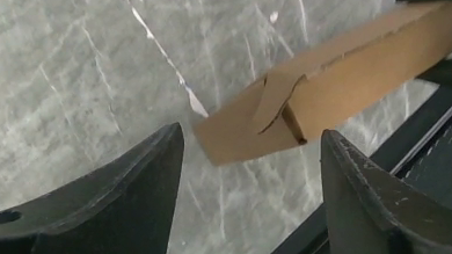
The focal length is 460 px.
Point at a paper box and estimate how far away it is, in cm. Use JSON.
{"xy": [314, 91], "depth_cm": 18.6}
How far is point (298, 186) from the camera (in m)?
0.331
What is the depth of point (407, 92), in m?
0.385
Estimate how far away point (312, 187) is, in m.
0.336
